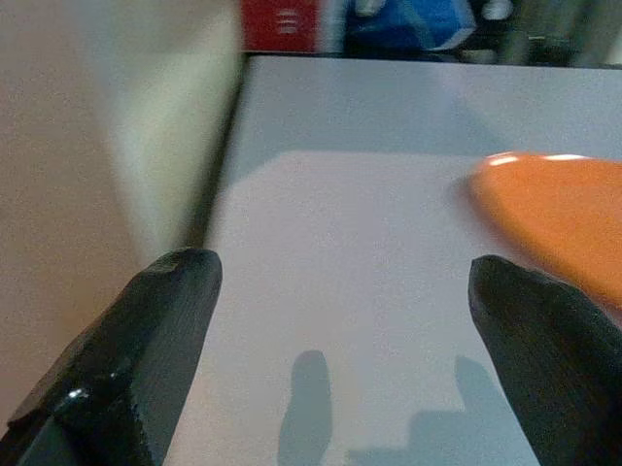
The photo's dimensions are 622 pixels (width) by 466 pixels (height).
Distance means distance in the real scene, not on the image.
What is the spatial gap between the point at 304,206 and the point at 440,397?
186mm

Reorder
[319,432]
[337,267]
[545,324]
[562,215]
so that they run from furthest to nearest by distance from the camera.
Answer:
[562,215], [337,267], [319,432], [545,324]

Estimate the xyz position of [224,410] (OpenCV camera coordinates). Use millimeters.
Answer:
(-43, 83, 188)

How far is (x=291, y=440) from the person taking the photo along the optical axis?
178 millimetres

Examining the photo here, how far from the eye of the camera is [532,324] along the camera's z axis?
0.075 meters

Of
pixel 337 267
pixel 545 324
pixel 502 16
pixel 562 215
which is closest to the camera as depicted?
pixel 545 324

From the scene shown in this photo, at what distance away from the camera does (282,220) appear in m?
0.317

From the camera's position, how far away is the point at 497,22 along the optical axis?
3.200 feet

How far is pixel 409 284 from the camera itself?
0.863ft

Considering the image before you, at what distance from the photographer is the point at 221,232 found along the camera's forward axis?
0.991ft

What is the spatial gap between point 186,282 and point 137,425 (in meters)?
0.027

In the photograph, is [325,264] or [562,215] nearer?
[325,264]

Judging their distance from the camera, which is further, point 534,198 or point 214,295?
point 534,198

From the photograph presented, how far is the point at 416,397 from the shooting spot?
0.654 ft

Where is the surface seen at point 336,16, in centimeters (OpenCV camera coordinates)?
(3.9, -41.8, 75.3)

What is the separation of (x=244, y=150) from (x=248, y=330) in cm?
23.6

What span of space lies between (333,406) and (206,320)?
12.2 centimetres

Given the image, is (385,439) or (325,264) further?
(325,264)

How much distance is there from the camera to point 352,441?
0.179m

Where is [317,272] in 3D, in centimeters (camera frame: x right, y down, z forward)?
(0.1, 2.5, 27.0)

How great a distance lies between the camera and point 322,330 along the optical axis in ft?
0.755

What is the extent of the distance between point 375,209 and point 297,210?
65 mm

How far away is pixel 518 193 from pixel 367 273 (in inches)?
7.13
